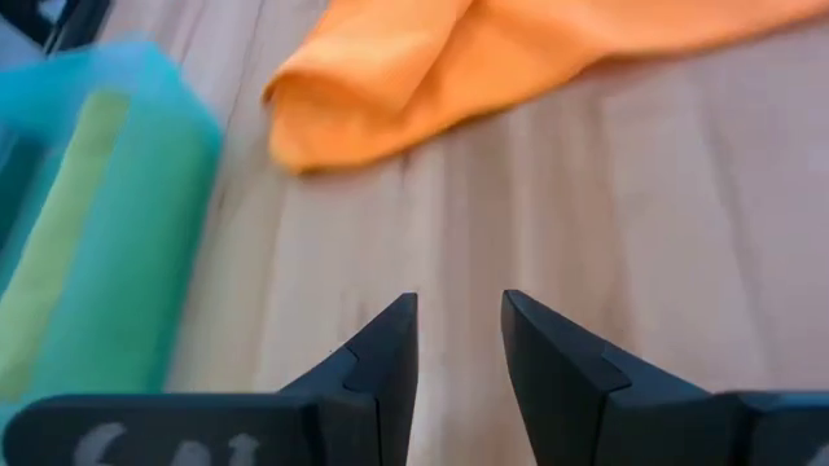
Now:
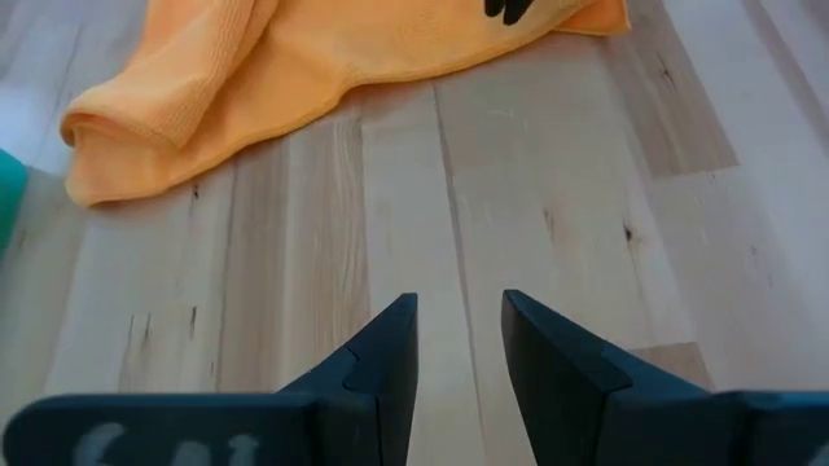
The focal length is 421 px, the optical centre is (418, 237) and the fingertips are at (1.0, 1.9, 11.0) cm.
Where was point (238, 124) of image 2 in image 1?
[458, 93]
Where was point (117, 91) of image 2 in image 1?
[328, 51]
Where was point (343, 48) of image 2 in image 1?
[587, 13]
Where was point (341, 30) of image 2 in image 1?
out of view
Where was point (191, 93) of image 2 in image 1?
[406, 55]
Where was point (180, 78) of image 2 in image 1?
[394, 38]
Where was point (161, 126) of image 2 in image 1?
[375, 88]
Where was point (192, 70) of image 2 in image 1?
[407, 30]
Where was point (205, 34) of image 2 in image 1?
out of view
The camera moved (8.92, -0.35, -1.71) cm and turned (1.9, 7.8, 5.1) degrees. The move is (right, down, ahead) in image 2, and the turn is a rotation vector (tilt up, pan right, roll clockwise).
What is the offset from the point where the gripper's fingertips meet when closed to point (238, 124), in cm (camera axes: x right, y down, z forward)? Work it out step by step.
In image 1: (458, 93)
Lens distortion: small
Corrected for the turn = (458, 93) rotated by (-1.9, -7.8, -5.1) degrees = (388, 108)
Parallax in x = 388 − 238 = 150 px
Pixels from centre = 388 − 418 = -30 px
Depth = (focal length × move right − pixels from centre × move ahead) ÷ parallax = (421 × 8.92 − (-30) × (-1.71)) ÷ 150 = (3755.32 − 51.3) ÷ 150 = 3704.02 ÷ 150 = 24.7 cm
Right of the camera = (x − centre x) × depth ÷ focal length = (238 − 418) × 24.7 ÷ 421 = -10.6 cm
Down from the camera = (y − centre y) × depth ÷ focal length = (124 − 237) × 24.7 ÷ 421 = -6.6 cm
From the fingertips = (right, down, depth) − fingertips = (-10.6, -6.6, 24.7) − (1.0, 1.9, 11.0) = (-11.6, -8.5, 13.7) cm
Between the fingers? no
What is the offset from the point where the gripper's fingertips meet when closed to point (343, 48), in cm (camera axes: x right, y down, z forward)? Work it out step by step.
In image 1: (587, 13)
Lens distortion: small
Corrected for the turn = (587, 13) rotated by (-1.9, -7.8, -5.1) degrees = (503, 28)
Parallax in x = 503 − 343 = 160 px
Pixels from centre = 503 − 418 = 85 px
Depth = (focal length × move right − pixels from centre × move ahead) ÷ parallax = (421 × 8.92 − 85 × (-1.71)) ÷ 160 = (3755.32 − (-145.35)) ÷ 160 = 3900.67 ÷ 160 = 24.4 cm
Right of the camera = (x − centre x) × depth ÷ focal length = (343 − 418) × 24.4 ÷ 421 = -4.3 cm
Down from the camera = (y − centre y) × depth ÷ focal length = (48 − 237) × 24.4 ÷ 421 = -11.0 cm
From the fingertips = (right, down, depth) − fingertips = (-4.3, -11.0, 24.4) − (1.0, 1.9, 11.0) = (-5.3, -12.9, 13.4) cm
Between the fingers? no
